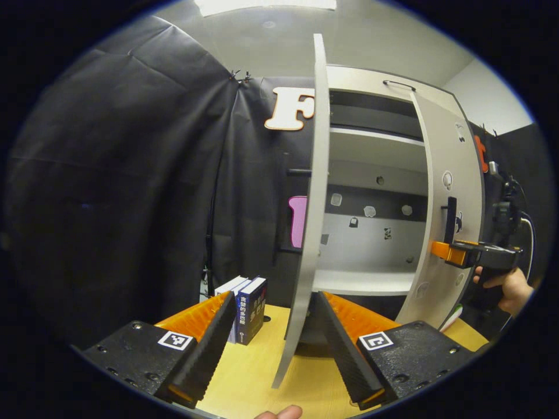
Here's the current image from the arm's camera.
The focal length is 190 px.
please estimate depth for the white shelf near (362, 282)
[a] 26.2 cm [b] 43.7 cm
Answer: b
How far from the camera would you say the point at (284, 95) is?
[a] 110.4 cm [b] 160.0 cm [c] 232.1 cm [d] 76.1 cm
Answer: d
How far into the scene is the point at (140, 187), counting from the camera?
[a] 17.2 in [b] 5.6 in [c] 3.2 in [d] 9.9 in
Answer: a
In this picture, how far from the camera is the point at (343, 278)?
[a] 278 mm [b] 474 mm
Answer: b
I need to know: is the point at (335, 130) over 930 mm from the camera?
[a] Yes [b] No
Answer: b
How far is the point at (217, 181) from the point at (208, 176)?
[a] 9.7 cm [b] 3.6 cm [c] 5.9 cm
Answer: c
